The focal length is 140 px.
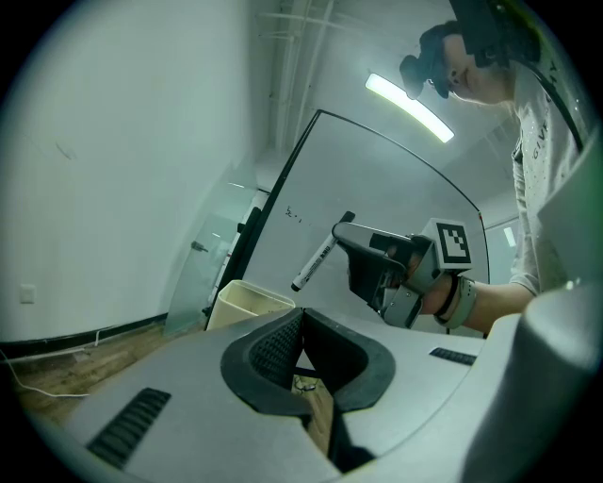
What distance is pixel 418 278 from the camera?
0.14 m

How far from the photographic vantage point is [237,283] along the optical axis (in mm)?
255

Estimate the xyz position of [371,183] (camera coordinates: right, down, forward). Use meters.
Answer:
(0.237, -0.194, 0.437)

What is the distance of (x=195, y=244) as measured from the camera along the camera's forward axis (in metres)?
1.54

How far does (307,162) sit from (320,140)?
0.14 m

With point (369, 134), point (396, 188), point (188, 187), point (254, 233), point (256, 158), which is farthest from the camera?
point (256, 158)

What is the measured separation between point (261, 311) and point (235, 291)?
0.206ft

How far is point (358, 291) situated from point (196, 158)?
1814 mm

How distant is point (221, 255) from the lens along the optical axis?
222.6cm

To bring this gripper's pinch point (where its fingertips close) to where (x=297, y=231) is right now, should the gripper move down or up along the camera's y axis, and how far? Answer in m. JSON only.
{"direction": "up", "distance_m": 0.075}

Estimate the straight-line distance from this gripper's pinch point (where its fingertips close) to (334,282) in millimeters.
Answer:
235

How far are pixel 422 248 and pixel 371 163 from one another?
45.6cm

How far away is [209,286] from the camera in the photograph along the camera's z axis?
2.03 m

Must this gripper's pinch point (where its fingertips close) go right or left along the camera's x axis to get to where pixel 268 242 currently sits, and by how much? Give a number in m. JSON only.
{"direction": "left", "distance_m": 0.085}

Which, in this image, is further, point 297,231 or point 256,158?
point 256,158

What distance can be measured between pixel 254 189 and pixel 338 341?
3.05 meters

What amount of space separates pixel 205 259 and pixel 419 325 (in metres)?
2.31

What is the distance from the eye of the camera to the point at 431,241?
0.446 ft

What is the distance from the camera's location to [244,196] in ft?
7.98

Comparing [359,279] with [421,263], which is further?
[359,279]

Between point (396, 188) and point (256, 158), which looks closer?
point (396, 188)

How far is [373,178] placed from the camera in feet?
1.46

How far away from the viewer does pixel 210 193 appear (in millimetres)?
1594

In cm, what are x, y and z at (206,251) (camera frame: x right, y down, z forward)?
(-135.0, 15.6, 179.8)

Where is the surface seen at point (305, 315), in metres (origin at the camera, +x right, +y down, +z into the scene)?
(0.003, 0.057, 0.099)

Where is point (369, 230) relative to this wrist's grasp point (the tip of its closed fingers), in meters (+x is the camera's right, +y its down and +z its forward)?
(0.081, -0.066, 0.066)

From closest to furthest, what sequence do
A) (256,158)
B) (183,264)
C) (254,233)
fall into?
(254,233), (183,264), (256,158)
